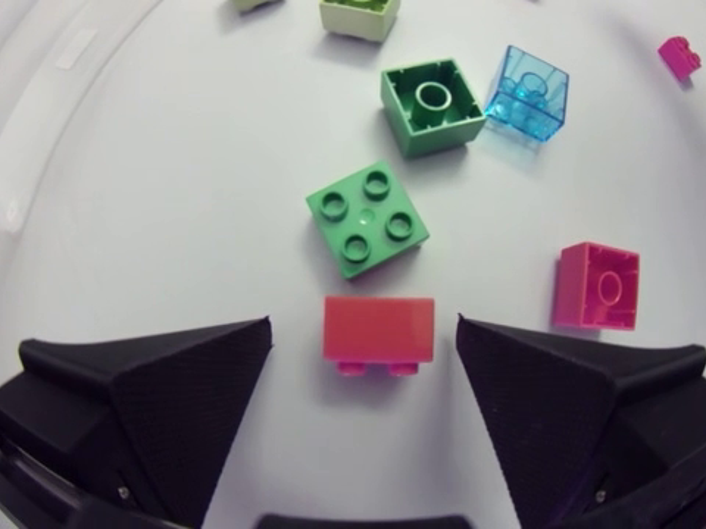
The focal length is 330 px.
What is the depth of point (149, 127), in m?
0.141
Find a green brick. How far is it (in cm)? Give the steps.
Pixel: (368, 221)
Opposite edges: (325, 239), (408, 198)
Apparent span = √((408 - 325)² + (239 - 198)²) = 93 px
Physical span ≈ 3.1 cm
Distance from the camera = focal length · physical span / apparent span = 330 · 3.1 / 93 = 11.0 cm
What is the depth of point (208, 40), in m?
0.150
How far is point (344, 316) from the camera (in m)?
0.093
